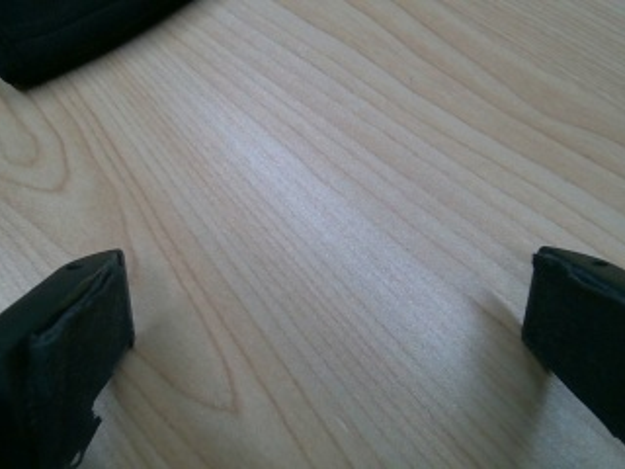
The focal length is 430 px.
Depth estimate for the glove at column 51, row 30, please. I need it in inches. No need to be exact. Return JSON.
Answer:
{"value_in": 5}
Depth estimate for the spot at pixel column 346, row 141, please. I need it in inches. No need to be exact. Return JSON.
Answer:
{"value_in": 5}
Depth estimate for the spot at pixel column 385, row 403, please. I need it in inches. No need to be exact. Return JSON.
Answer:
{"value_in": 4}
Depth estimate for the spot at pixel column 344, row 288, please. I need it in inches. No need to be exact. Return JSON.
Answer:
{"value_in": 4}
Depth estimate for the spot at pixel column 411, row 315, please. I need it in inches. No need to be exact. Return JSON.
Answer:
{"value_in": 4}
